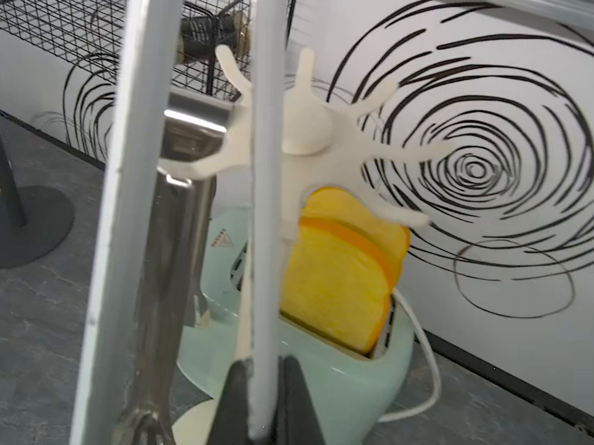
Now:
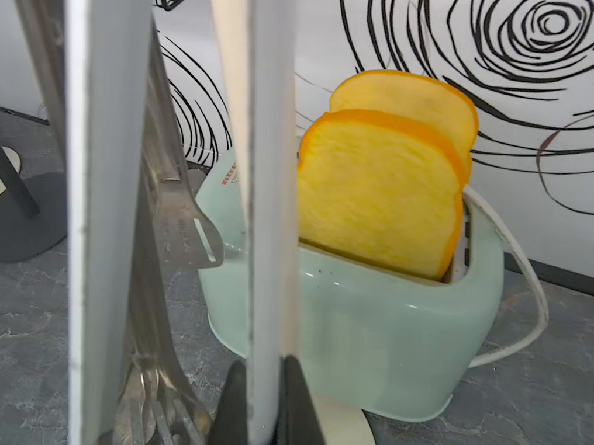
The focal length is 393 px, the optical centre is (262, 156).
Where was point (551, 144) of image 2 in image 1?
[465, 253]
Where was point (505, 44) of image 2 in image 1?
[441, 175]
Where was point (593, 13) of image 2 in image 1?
[503, 171]
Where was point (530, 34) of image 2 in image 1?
[459, 172]
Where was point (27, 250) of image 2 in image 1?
[12, 258]
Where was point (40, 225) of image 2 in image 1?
[27, 236]
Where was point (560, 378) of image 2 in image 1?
[445, 440]
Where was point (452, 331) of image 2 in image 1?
[368, 395]
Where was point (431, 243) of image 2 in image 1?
[363, 326]
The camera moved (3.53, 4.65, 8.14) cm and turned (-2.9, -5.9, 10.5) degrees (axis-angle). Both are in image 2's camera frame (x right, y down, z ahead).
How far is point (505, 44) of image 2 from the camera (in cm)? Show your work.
Same point in image 1: (441, 175)
Lens distortion: small, but non-square pixels can throw off triangulation
Depth by eye ≈ 33.5 cm
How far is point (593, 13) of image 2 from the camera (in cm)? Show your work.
Same point in image 1: (503, 171)
Lens distortion: small, but non-square pixels can throw off triangulation
Depth by eye ≈ 29.6 cm
